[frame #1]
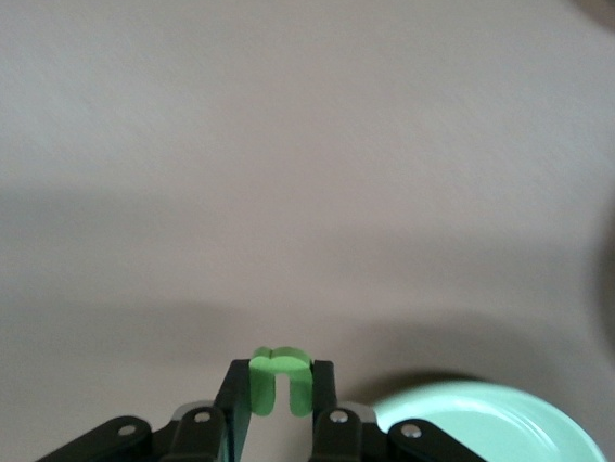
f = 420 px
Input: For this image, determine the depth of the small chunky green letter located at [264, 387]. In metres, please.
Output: About 0.151 m.
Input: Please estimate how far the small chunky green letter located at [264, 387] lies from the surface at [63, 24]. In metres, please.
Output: About 0.224 m.
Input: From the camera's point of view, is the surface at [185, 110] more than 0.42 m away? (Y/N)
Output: N.
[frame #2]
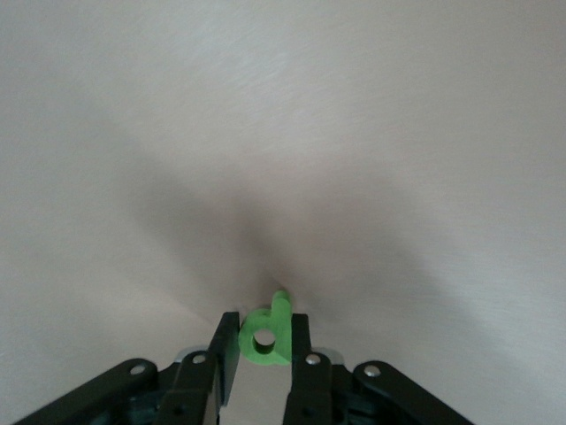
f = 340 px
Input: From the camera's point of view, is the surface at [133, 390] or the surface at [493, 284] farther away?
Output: The surface at [493, 284].
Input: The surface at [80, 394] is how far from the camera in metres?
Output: About 0.098 m.
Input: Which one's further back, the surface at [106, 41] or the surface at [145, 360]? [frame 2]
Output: The surface at [106, 41].
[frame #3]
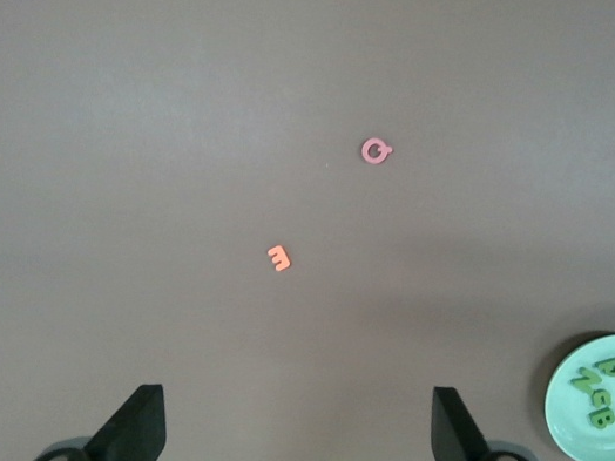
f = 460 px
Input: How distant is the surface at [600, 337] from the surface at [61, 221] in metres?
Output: About 0.770 m.
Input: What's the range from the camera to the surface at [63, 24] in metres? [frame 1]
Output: About 0.233 m.
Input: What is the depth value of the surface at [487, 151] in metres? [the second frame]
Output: About 0.153 m.
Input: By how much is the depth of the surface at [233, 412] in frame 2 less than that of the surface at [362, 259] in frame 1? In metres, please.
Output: 0.073 m.
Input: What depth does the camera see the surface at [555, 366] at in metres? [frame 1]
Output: About 0.265 m.
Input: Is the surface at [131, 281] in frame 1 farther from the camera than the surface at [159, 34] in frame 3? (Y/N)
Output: N.
